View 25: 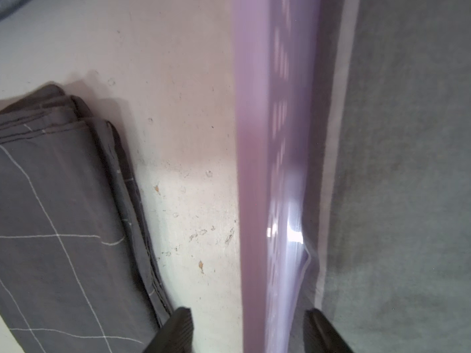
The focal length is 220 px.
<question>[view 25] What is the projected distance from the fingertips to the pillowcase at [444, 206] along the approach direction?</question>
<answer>1.6 centimeters</answer>
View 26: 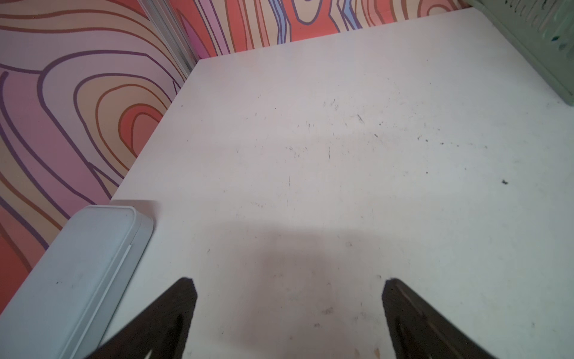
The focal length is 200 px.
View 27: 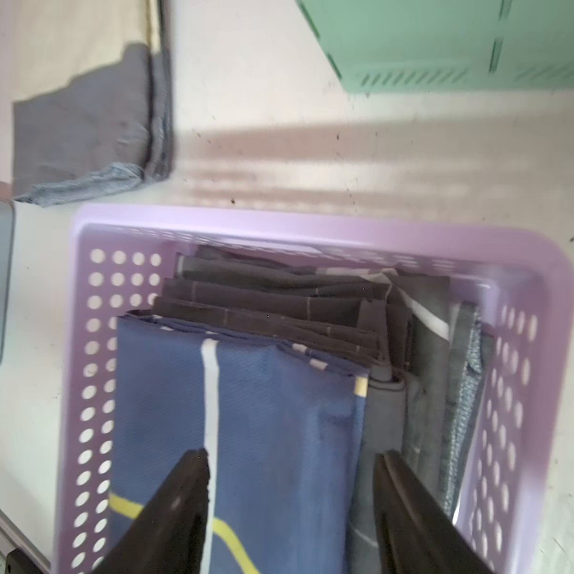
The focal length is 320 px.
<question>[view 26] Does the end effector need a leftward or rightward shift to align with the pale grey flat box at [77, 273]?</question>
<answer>left</answer>
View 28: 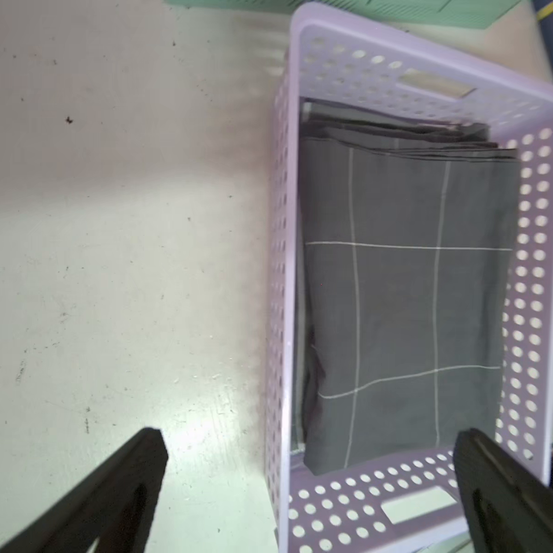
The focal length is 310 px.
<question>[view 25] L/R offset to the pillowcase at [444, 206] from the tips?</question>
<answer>right: 8.0 centimeters</answer>
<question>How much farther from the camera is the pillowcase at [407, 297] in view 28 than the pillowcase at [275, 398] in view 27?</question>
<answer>10.1 centimeters</answer>
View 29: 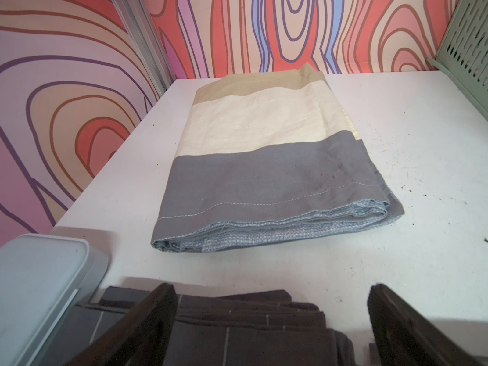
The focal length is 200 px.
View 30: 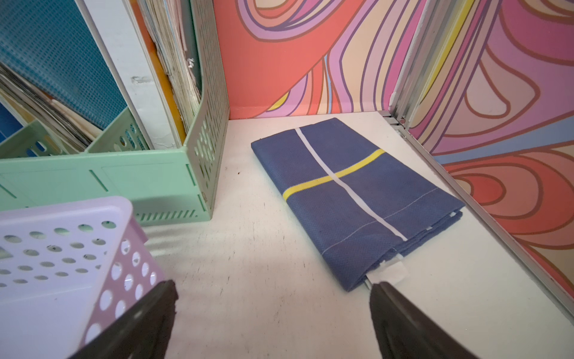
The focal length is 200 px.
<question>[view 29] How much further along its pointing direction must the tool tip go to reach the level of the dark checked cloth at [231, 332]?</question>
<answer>1.5 centimeters</answer>
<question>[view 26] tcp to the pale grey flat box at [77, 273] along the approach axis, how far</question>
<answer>6.1 centimeters</answer>
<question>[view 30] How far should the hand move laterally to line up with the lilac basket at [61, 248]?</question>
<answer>left: 17.1 centimeters</answer>
